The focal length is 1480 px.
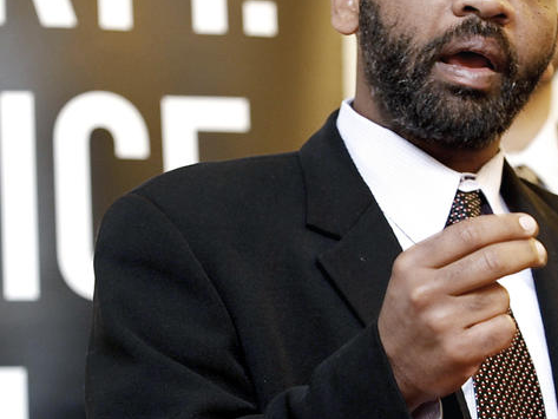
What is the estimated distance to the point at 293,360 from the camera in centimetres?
155

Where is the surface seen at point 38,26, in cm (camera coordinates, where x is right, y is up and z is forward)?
(-46, 35, 284)

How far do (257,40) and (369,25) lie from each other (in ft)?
3.97

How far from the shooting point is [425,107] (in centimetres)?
167

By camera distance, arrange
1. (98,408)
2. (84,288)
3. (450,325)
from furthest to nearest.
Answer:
(84,288) > (98,408) > (450,325)

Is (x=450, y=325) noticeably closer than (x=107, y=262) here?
Yes

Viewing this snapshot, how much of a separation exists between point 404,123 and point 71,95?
1256mm

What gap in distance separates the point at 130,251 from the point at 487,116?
16.9 inches

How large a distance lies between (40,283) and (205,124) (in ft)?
1.47

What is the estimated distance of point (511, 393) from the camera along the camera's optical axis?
5.18ft

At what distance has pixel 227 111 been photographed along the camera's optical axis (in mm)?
2893

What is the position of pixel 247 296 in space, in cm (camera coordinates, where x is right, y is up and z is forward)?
(-3, -9, 156)

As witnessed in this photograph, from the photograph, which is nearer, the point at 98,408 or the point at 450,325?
the point at 450,325

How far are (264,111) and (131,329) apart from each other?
56.3 inches

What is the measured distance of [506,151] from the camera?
104 inches

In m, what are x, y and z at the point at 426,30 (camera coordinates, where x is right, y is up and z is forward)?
(0.17, 0.20, 1.67)

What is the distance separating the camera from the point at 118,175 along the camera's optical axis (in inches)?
111

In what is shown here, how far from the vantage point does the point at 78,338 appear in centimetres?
276

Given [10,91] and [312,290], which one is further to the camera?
[10,91]

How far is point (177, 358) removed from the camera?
4.94ft

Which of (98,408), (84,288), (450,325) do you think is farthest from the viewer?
(84,288)

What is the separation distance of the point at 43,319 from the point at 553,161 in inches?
38.7

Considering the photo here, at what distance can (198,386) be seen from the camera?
4.84ft
